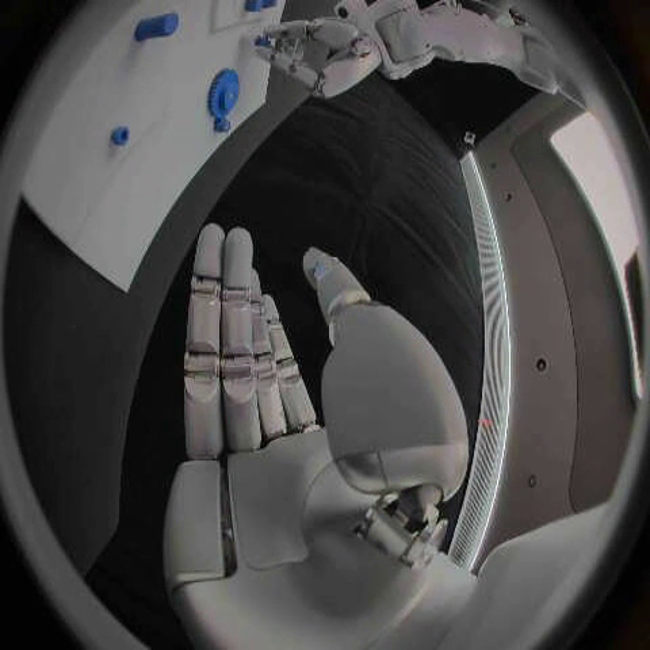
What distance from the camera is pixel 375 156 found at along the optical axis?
1060 millimetres

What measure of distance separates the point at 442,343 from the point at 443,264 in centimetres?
49.2

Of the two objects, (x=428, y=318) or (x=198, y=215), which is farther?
(x=428, y=318)

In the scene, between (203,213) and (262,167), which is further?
(262,167)

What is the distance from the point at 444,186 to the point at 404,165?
0.70m

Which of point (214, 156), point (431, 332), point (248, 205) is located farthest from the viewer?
point (431, 332)

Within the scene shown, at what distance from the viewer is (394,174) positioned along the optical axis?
110.5cm

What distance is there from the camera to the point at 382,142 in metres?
1.14

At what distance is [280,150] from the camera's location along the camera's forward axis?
2.550 ft

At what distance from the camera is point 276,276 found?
2.279 feet

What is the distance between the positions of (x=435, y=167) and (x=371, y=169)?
45.21 inches

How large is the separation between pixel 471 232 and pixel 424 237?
45.03 inches

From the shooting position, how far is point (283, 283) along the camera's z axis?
689mm

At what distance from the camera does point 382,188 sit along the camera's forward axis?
1015mm

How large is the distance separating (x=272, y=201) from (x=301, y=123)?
22.22 inches

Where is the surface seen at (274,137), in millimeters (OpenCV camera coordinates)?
(-248, -809, 772)

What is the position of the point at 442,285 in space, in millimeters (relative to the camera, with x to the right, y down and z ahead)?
(855, -222, 1108)

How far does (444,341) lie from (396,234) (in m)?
0.64

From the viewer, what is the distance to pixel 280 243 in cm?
71.9

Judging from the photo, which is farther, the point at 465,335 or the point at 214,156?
the point at 465,335

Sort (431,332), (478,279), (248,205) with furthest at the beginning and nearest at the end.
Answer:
1. (478,279)
2. (431,332)
3. (248,205)

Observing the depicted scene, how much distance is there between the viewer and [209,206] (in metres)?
0.30

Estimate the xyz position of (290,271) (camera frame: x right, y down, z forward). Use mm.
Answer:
(-114, -164, 689)
